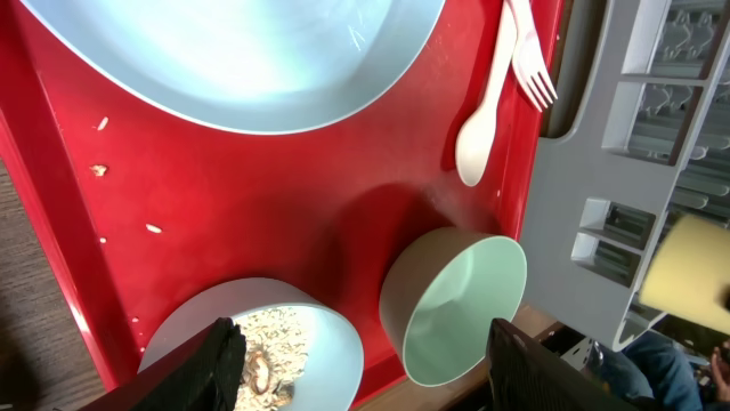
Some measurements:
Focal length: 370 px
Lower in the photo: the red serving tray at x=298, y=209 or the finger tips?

The finger tips are lower in the photo.

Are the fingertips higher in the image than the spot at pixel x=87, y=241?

No.

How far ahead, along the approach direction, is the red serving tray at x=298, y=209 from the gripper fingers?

11.3 centimeters more.

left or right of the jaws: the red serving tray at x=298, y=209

I'm going with left.

